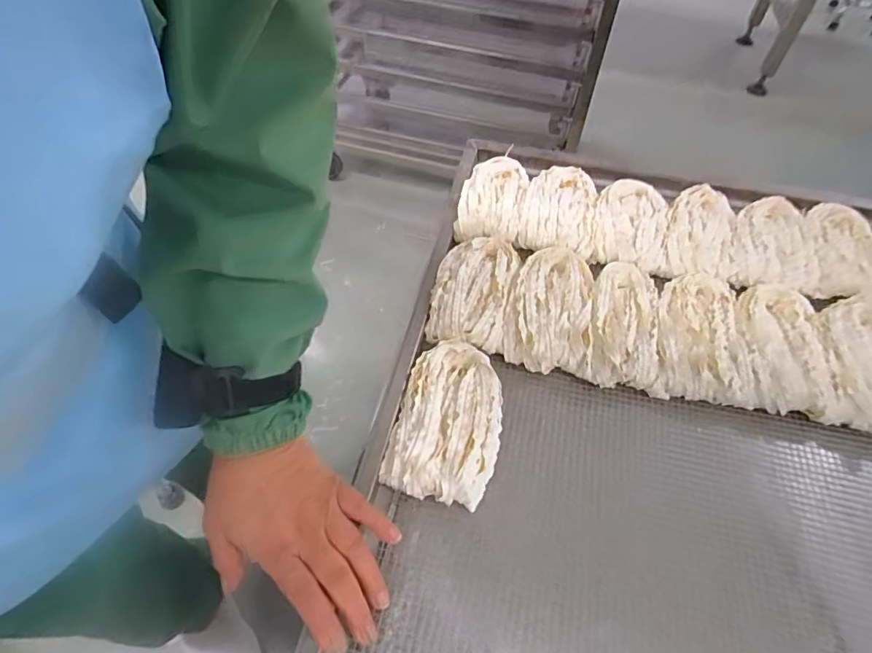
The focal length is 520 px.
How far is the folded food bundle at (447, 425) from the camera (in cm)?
46.6
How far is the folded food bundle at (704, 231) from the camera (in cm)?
60.3
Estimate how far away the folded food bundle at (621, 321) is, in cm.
53.7
